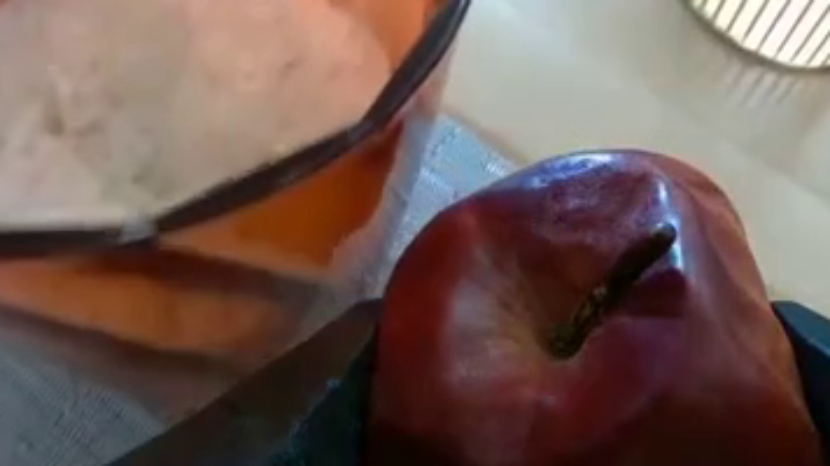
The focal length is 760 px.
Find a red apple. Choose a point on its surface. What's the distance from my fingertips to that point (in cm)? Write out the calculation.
Where the fingertips would meet: pixel (601, 346), depth ≈ 10.9 cm
Red apple: pixel (591, 392), depth ≈ 7.9 cm
Forward = object depth - fingertip depth = 7.9 - 10.9 = -3.0 cm
Right of the fingertips ≈ -0.4 cm
Down from the fingertips ≈ 0.0 cm
Distance = √(forward² + right² + down²) = √((-3.0)² + (-0.4)² + 0.0²) = 3.0 cm
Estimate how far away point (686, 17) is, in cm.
24.7
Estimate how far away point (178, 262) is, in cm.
7.0
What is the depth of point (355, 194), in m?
0.081
